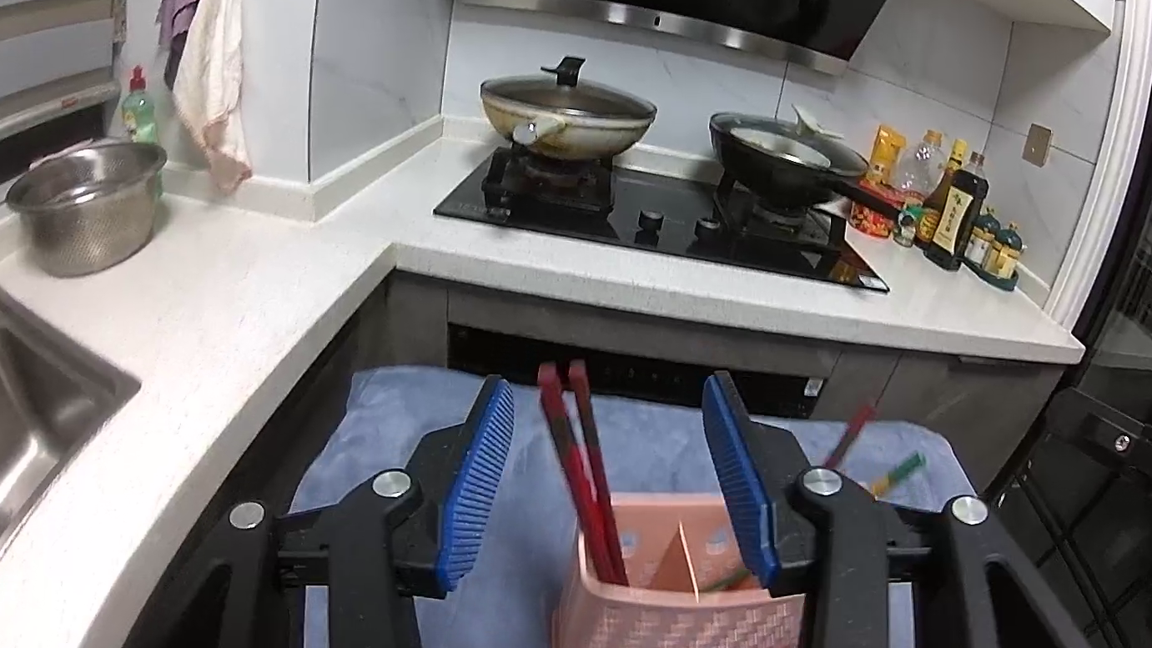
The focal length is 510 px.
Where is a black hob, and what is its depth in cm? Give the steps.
Location: (596, 203)
Edges: (468, 176), (846, 242)
Size in the image = √((846 − 468)² + (242 − 176)²) = 384 px
Physical size ≈ 71.2 cm
Depth = focal length × physical size ÷ size in the image = 510 × 71.2 ÷ 384 = 94.6 cm
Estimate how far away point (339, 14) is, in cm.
60.3
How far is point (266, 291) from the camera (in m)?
0.480
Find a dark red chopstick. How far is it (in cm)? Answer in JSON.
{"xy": [596, 459], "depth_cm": 23.4}
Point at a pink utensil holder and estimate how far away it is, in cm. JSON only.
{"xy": [625, 636], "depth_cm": 22.0}
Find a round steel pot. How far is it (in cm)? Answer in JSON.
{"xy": [564, 121], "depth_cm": 76.8}
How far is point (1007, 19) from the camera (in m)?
0.987
